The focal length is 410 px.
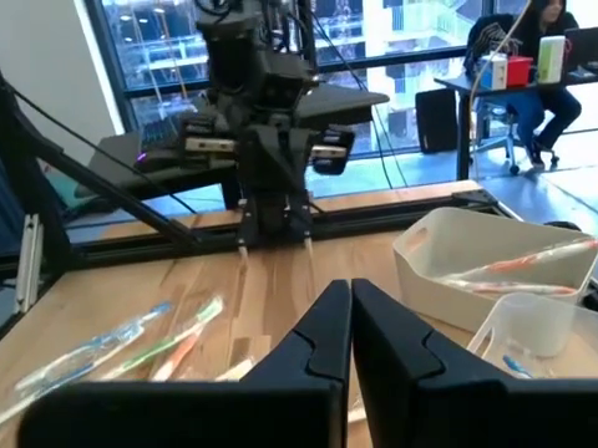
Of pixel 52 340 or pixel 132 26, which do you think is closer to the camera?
pixel 52 340

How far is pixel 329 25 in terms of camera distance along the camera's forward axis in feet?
10.969

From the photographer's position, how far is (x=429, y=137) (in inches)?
136.33

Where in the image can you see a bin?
(471, 263)

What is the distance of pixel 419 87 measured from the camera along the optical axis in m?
3.510

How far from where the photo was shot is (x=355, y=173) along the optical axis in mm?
3450

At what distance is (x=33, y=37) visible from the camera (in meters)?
3.094

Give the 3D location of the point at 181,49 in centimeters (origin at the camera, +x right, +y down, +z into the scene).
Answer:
(-98.2, -146.5, 340.4)

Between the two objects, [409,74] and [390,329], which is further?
[409,74]

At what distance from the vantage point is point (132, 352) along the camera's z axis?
1.536 ft

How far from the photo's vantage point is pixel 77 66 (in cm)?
319.9

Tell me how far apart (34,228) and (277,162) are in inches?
18.71

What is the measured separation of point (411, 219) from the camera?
2.207ft

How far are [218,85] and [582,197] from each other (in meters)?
2.907

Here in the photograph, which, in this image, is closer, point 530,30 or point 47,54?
point 530,30

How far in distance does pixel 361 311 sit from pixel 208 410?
54mm

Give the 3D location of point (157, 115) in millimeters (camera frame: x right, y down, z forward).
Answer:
(-1231, -952, 3570)

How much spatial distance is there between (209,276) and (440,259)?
0.336m
